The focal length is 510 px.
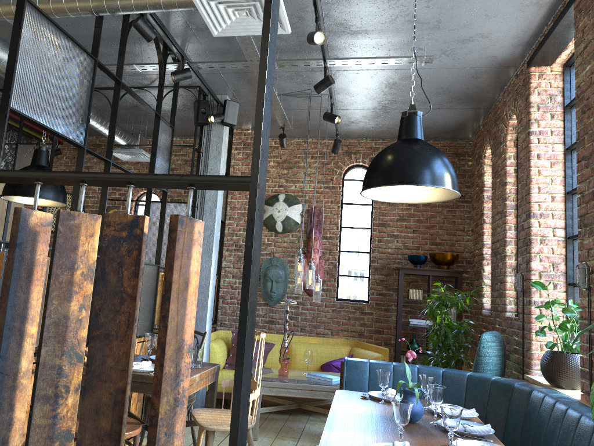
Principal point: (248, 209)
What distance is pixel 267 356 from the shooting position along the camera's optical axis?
5.92 metres

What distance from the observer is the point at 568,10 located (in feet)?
10.8

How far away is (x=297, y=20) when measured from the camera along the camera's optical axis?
389 centimetres

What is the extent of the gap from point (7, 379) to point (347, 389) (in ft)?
11.2

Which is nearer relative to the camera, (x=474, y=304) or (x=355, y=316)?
(x=474, y=304)

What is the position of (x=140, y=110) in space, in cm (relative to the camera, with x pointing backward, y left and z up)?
(-623, 132, 121)

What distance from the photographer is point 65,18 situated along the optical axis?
163 inches

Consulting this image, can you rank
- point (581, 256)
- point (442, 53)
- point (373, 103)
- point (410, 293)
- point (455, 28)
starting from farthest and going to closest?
point (410, 293)
point (373, 103)
point (442, 53)
point (455, 28)
point (581, 256)

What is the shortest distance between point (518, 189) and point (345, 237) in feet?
8.62

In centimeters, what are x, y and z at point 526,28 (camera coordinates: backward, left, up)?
(-375, -204, 133)

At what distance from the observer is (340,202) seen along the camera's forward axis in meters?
6.58

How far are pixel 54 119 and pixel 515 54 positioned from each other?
3.58 m

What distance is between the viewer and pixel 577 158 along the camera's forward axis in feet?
9.99

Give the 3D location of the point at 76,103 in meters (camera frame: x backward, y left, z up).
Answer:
(-3.15, 1.06, 0.66)

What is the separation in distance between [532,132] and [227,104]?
9.23ft

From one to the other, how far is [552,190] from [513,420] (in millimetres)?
1762

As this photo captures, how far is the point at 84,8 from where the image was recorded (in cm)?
322

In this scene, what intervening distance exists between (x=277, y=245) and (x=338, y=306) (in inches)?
42.9

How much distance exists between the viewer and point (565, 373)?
10.4 ft

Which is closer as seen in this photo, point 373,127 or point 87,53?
point 87,53

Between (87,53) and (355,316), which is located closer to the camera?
(87,53)

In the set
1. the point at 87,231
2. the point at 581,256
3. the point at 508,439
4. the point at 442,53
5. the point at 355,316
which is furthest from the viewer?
the point at 355,316

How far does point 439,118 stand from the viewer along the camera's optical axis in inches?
225
